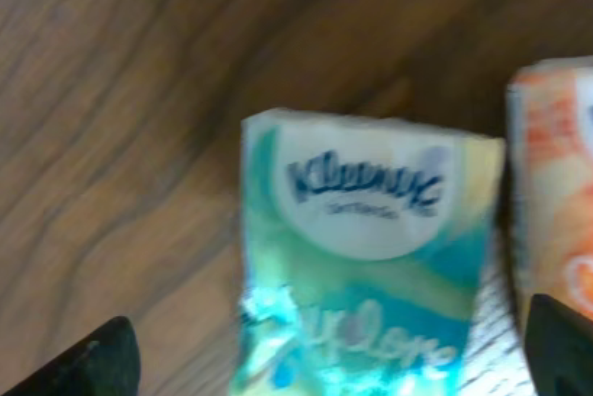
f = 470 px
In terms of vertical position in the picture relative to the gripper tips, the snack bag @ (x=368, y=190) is further up.
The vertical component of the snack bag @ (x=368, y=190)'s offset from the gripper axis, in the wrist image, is 0.030 m up.
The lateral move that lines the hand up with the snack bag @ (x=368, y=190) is 0.010 m right.
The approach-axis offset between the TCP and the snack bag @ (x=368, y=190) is 0.010 m.
